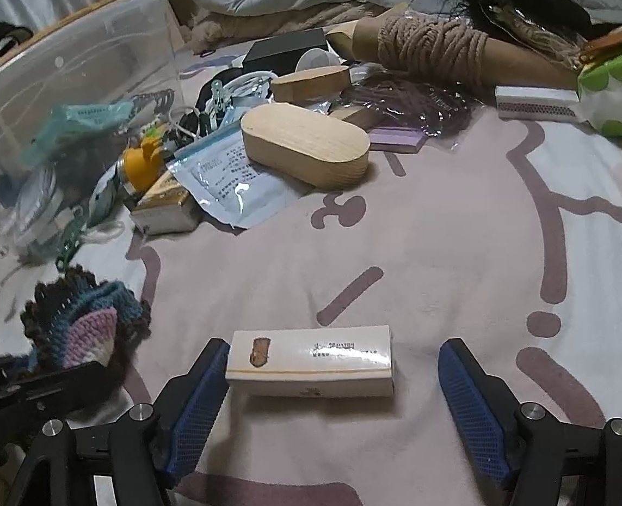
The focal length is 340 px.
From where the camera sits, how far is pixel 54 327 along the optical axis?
12.3 cm

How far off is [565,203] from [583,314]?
0.063 m

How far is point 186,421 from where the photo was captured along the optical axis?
7.2 centimetres

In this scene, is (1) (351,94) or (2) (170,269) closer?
(2) (170,269)

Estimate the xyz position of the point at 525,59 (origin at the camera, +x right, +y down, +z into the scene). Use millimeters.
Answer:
(155, -145, 181)

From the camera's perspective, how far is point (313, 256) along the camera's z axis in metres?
0.159

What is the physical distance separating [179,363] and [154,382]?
0.053 feet

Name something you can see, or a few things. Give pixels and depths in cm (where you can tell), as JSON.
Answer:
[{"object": "oval wooden box", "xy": [308, 146], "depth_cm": 19.3}, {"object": "rope spool", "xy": [433, 45]}, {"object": "clear plastic bin", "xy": [36, 110]}, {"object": "white matchbox", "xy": [311, 361], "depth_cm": 10.1}]

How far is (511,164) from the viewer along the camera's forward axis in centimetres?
16.4

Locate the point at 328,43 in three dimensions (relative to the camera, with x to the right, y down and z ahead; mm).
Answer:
(15, -227, 314)

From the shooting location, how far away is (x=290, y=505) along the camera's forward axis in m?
0.083

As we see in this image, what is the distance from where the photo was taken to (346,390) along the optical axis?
0.100 metres

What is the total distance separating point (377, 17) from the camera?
0.229 metres

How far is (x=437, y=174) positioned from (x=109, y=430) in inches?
7.49

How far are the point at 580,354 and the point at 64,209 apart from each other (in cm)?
43.9

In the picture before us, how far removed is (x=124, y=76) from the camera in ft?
1.088

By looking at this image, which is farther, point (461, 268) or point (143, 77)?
point (143, 77)

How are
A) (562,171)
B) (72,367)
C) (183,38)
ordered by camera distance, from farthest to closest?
(183,38)
(562,171)
(72,367)
